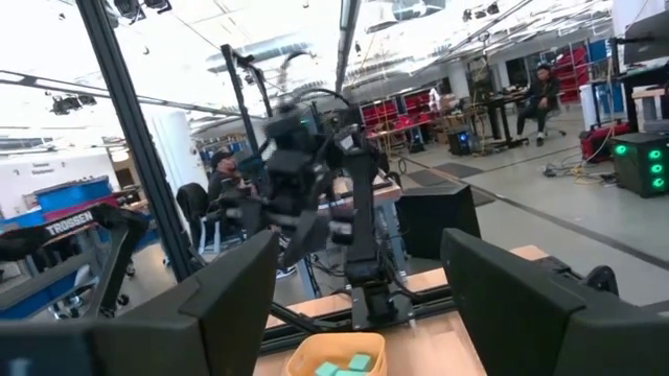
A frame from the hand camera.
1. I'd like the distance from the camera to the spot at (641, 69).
330.9 centimeters
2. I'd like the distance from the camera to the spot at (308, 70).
495.6 centimeters
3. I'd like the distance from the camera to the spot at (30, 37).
291.9 centimeters
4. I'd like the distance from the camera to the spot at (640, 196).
283.4 centimeters
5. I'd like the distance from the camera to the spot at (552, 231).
266.1 centimeters
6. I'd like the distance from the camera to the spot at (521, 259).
8.1 centimeters
